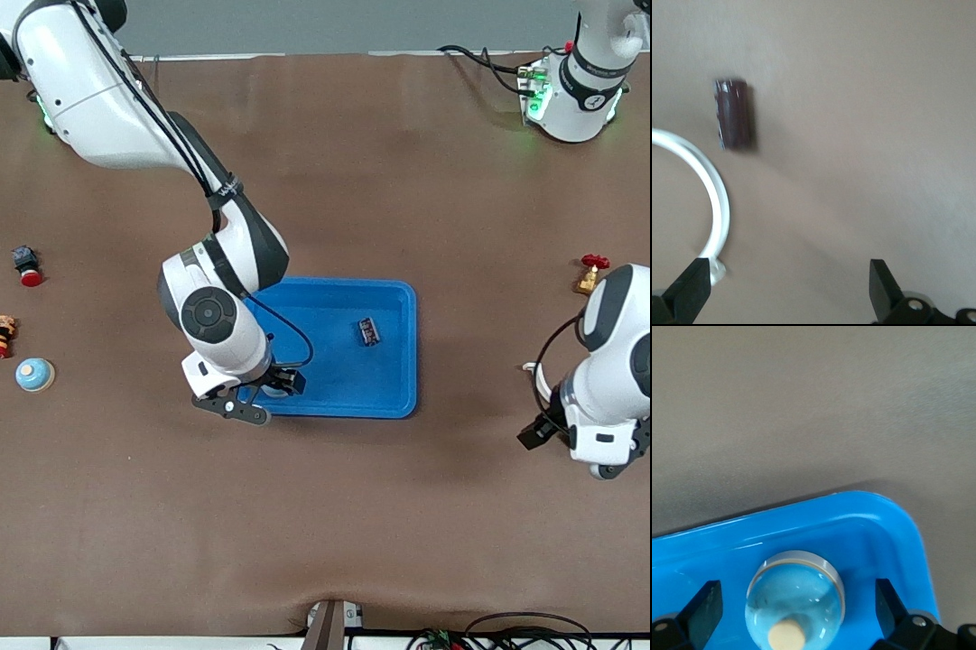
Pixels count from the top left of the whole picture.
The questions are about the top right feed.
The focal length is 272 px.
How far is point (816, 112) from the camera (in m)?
0.26
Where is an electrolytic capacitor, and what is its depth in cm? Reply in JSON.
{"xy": [735, 114], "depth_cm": 24.0}
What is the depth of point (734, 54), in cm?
25.4
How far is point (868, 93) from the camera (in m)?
0.26
